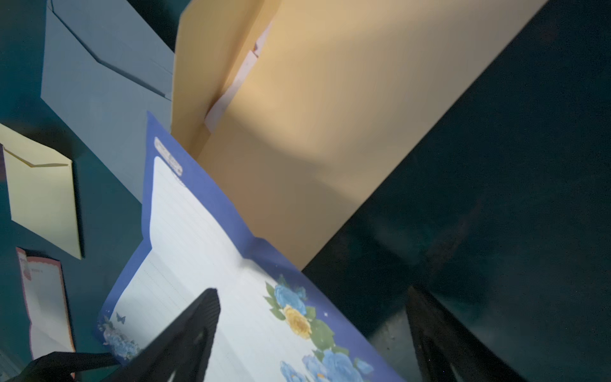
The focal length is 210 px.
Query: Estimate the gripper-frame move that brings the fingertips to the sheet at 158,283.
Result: 131 millimeters left; 72 millimeters down; 67 millimeters forward
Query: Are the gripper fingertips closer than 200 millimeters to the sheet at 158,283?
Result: Yes
